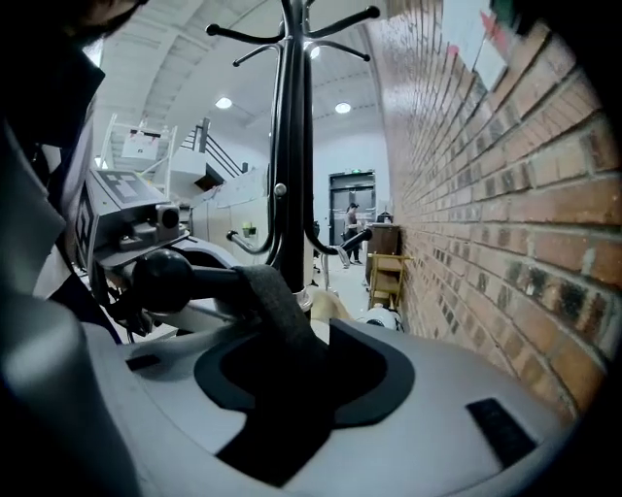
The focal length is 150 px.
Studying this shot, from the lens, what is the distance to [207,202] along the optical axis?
7.445ft

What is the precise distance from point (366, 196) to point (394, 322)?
160.09 inches

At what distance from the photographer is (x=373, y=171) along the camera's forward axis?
383.8 centimetres

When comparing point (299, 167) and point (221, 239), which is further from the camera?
point (221, 239)

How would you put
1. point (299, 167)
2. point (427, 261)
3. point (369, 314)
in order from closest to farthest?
1. point (299, 167)
2. point (427, 261)
3. point (369, 314)

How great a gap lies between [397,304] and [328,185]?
165.47 inches

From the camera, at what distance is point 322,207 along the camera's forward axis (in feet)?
15.85

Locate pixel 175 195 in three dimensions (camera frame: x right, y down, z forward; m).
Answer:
(-2.987, -1.152, 2.524)

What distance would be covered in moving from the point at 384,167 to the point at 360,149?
3.095 feet

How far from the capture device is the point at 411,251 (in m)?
1.12

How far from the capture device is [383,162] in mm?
3648

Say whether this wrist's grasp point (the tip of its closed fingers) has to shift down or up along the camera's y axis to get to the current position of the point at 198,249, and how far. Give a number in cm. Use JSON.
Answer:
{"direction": "up", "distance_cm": 5.0}

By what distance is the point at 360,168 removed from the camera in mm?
4027

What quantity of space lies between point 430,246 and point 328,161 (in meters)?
4.71

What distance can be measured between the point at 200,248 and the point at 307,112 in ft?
0.63

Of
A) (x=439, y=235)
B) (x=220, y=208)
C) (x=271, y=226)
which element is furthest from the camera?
(x=220, y=208)

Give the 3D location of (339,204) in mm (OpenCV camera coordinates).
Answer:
(1014, -1405, 4685)

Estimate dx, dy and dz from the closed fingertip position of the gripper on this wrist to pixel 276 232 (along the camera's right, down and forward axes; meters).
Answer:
(-0.026, -0.068, 0.040)

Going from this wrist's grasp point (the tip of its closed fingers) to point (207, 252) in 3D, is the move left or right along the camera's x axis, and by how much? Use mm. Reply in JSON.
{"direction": "left", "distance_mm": 98}

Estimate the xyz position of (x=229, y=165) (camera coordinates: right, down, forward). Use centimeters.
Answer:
(-200.8, -207.4, 320.2)

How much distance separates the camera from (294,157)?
133mm

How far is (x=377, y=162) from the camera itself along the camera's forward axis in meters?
3.73

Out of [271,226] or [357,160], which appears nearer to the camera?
[271,226]

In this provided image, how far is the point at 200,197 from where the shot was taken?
95.14 inches

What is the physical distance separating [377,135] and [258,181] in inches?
164.58

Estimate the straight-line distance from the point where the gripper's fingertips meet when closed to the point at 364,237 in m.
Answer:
0.17
